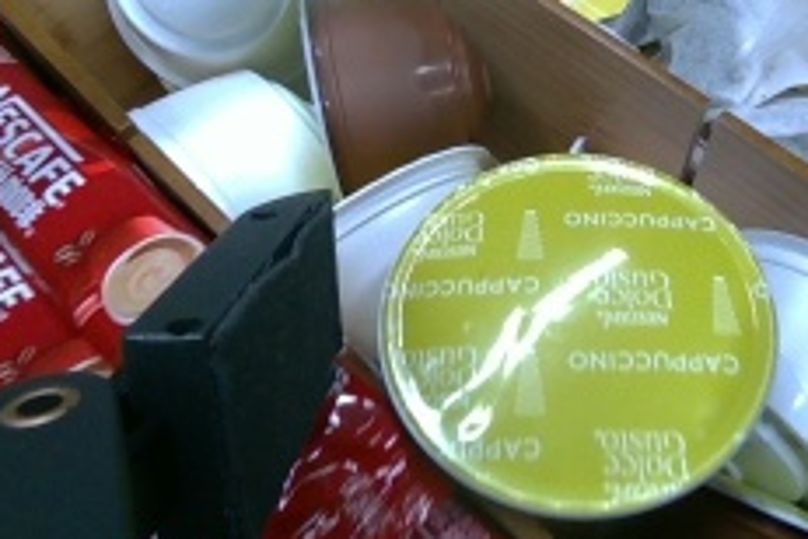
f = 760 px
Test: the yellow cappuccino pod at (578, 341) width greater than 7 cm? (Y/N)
N.
